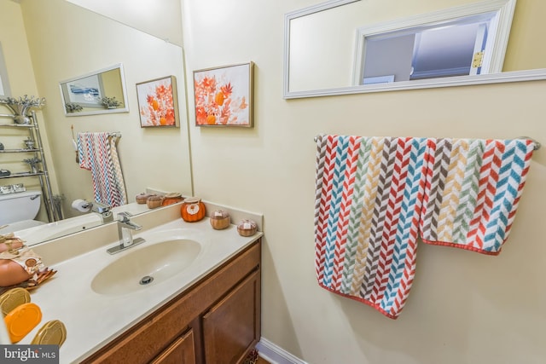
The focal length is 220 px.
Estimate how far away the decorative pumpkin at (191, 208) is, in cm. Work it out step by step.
Edge pixels: (180, 210), (206, 210)
Physical size ≈ 16.9 cm
Size in the image = 206 − 180 = 26 px
Depth = focal length × physical size / size in the image = 220 × 16.9 / 26 = 143.0 cm
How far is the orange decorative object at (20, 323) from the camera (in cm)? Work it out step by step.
Edge pixels: (7, 334), (40, 307)
Physical size ≈ 11.3 cm
Size in the image = √((40 − 7)² + (334 − 307)²) = 43 px
Depth = focal length × physical size / size in the image = 220 × 11.3 / 43 = 57.8 cm
